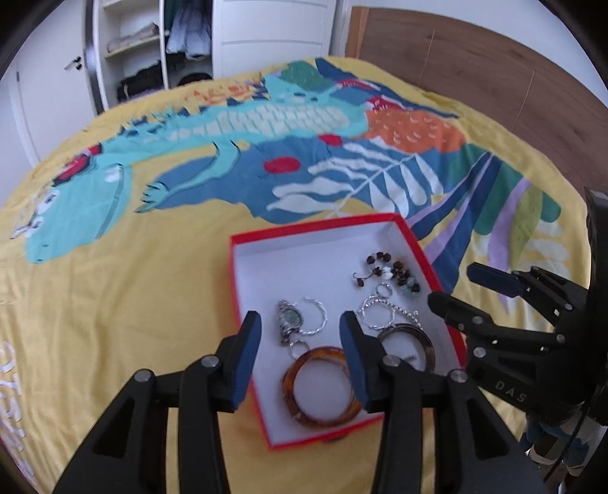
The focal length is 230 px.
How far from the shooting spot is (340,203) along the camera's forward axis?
314 millimetres

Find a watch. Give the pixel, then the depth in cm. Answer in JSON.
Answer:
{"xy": [289, 317], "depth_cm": 22.5}

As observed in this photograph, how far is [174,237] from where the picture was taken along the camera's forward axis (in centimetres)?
26.5

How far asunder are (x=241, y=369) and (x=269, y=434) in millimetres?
134

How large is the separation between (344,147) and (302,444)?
470 millimetres

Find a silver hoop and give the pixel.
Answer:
(314, 321)

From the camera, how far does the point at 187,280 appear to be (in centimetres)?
23.5

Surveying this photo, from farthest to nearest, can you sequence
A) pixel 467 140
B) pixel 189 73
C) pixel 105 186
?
pixel 189 73 → pixel 467 140 → pixel 105 186

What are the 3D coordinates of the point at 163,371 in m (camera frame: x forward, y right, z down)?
(0.177, -0.133, 0.111)

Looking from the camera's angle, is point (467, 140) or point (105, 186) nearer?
point (105, 186)

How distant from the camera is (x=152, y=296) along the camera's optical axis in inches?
8.62

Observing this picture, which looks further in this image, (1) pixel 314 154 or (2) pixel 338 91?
(2) pixel 338 91

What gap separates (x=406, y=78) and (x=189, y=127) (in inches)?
36.57

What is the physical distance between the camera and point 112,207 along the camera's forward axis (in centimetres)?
29.5

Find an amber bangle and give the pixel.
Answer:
(321, 384)

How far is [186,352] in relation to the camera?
192mm

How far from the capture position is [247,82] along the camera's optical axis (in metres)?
0.705

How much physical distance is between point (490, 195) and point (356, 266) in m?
0.315

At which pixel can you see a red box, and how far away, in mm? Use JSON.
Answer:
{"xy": [315, 224], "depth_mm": 255}

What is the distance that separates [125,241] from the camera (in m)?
0.257

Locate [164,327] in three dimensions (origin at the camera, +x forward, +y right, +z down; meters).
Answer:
(0.202, -0.140, 0.074)

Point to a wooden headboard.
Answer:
(475, 76)
